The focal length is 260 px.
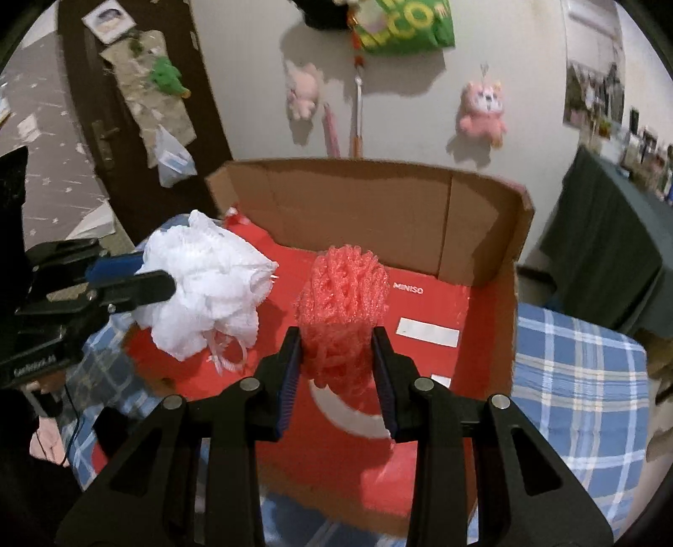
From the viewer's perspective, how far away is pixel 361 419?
0.642 ft

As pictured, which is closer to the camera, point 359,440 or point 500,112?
point 359,440

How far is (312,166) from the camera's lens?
0.859 ft

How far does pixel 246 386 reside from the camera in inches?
2.89

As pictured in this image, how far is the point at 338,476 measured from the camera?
16.0cm

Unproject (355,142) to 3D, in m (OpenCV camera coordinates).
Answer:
(0.081, -0.488, 0.926)

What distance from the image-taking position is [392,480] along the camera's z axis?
0.151 m

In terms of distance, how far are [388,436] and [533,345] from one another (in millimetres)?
179

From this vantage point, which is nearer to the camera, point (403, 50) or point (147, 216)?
point (403, 50)

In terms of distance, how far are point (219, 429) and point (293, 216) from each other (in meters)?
0.295

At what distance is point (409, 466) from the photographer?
158 mm

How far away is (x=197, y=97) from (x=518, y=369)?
170.5 cm

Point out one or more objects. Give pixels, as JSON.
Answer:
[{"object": "blue plaid cloth", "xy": [580, 378]}]

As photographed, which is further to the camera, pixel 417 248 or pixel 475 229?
pixel 417 248

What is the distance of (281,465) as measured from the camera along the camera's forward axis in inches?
6.64

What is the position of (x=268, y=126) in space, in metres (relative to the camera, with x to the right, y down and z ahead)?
(-0.355, -0.773, 1.227)

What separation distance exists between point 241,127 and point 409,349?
60.54 inches

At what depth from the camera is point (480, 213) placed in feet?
0.692
